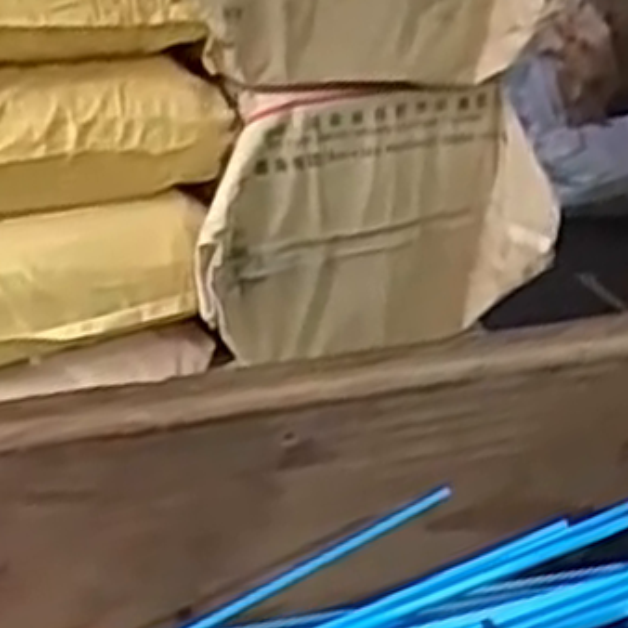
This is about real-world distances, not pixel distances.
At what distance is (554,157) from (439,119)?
117.2 cm

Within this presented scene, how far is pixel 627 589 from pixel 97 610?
6.61 inches

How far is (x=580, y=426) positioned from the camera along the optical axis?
0.513 meters

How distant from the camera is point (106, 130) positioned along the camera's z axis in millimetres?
1367

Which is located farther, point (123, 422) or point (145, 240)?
point (145, 240)

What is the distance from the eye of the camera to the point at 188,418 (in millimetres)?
445

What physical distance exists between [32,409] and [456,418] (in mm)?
144

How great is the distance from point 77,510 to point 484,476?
0.491 feet

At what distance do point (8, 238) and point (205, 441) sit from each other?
3.197 ft

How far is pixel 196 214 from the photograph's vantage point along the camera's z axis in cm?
144.8

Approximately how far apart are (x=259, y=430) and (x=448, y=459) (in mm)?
78

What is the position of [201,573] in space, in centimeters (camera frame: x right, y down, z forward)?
(-3.7, 8.6, 47.4)

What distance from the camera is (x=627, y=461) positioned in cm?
53.5

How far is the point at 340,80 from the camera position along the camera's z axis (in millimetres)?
1423

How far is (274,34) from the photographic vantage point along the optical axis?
4.527 feet

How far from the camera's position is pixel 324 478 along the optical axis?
18.78 inches

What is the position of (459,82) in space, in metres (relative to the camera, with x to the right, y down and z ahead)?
(0.147, -0.234, 1.481)

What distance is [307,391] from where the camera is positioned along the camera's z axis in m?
0.461

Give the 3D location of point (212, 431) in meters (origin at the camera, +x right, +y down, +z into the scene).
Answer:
(-0.032, 0.037, 0.447)
